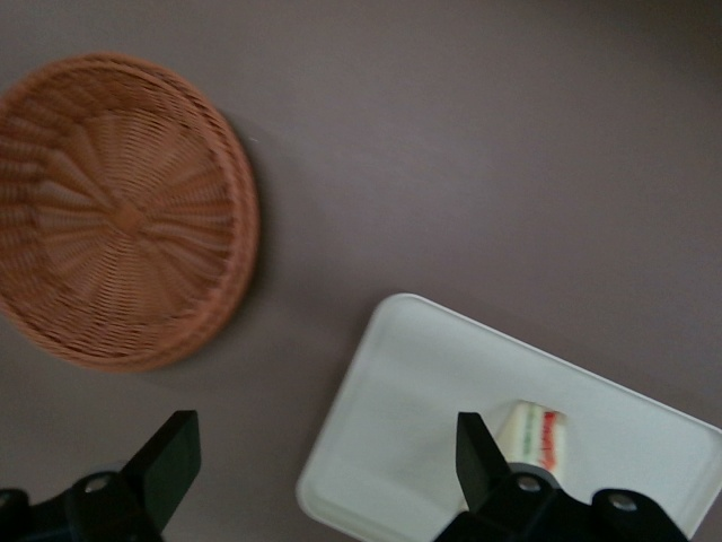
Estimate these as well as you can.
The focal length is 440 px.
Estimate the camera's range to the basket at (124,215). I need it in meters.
0.45 m

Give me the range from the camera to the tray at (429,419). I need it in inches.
18 in

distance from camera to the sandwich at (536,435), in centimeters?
43 cm

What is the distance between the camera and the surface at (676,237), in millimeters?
411 mm

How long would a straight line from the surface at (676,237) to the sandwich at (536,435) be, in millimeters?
232 mm

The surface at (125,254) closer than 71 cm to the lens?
Yes

